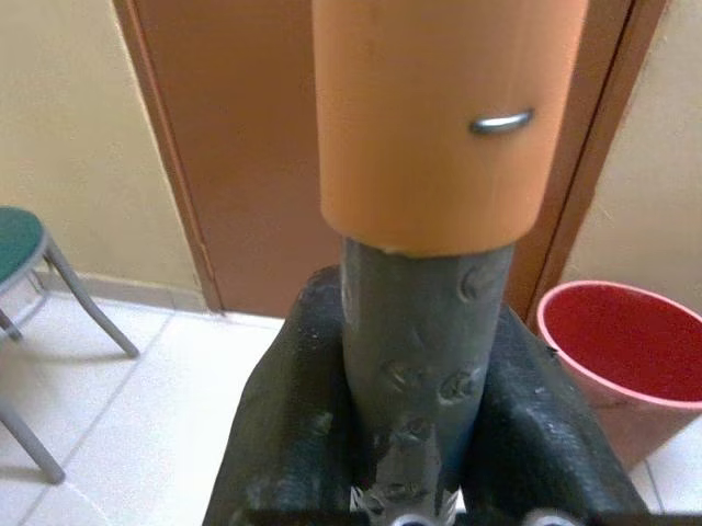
| camera depth of the grey broom handle at (422,330) | 6.5cm |
| line length point (293,349) to the grey broom handle at (422,330) | 2.0cm |
| closer to viewer point (385,30) vs point (49,423) | point (385,30) |
| camera depth of point (293,349) | 6.7cm |
